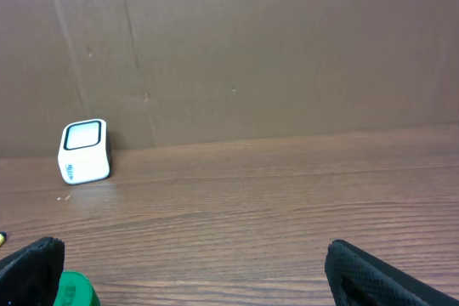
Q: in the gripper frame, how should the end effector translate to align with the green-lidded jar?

left 90 mm; down 112 mm

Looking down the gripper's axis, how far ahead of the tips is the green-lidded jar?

approx. 70 mm

